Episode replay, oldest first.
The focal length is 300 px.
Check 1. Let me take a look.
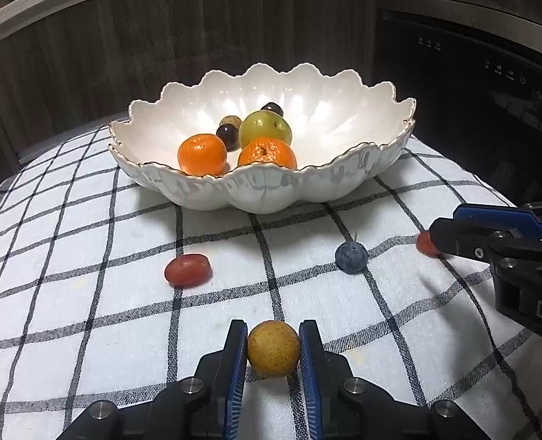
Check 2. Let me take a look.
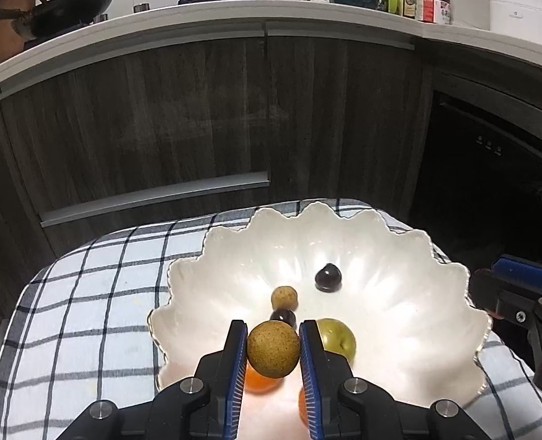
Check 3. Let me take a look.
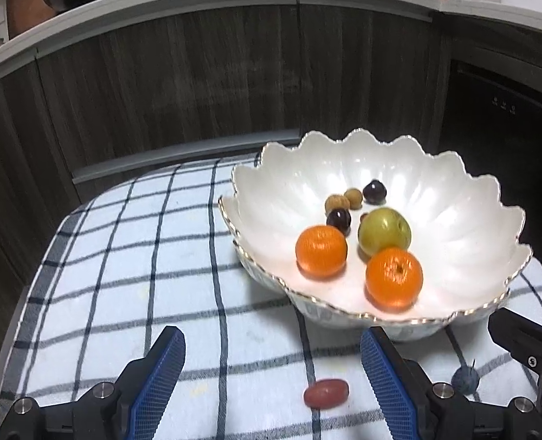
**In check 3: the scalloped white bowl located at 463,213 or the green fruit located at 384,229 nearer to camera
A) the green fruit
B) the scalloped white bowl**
A) the green fruit

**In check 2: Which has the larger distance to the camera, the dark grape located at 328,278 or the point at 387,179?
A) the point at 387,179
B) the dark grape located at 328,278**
A) the point at 387,179

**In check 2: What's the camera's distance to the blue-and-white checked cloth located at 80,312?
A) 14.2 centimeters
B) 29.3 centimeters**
B) 29.3 centimeters

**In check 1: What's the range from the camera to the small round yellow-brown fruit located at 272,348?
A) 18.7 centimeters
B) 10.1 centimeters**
B) 10.1 centimeters

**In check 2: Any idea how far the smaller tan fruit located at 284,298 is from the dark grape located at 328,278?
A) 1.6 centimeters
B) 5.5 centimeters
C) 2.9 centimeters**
B) 5.5 centimeters

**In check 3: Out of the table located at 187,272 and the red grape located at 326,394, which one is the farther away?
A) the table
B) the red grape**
A) the table

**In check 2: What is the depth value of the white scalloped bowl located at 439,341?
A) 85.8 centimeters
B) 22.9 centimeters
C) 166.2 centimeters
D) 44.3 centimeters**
B) 22.9 centimeters

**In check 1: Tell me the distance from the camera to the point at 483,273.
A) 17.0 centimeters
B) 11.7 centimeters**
A) 17.0 centimeters

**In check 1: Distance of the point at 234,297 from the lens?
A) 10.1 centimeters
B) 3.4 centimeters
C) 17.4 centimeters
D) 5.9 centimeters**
C) 17.4 centimeters

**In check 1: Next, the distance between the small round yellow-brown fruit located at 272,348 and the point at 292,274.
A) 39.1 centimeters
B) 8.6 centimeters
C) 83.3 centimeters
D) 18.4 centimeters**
B) 8.6 centimeters

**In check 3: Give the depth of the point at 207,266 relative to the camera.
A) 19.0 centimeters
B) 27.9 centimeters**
B) 27.9 centimeters

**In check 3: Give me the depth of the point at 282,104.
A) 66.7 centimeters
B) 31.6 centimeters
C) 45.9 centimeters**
A) 66.7 centimeters

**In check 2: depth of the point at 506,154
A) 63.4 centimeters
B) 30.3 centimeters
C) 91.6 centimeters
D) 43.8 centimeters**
D) 43.8 centimeters

